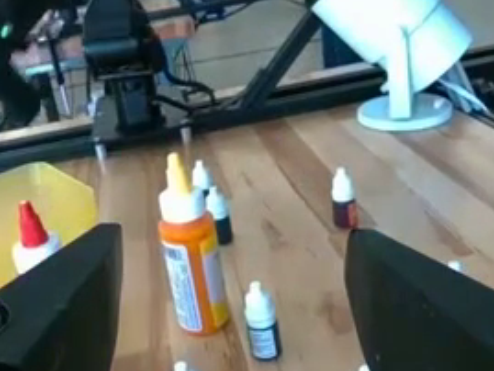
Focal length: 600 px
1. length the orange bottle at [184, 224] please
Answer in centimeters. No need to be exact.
That's around 12 cm.
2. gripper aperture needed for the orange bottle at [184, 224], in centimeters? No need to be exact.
3 cm wide.
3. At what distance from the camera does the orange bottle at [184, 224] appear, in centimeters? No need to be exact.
Its depth is about 36 cm.
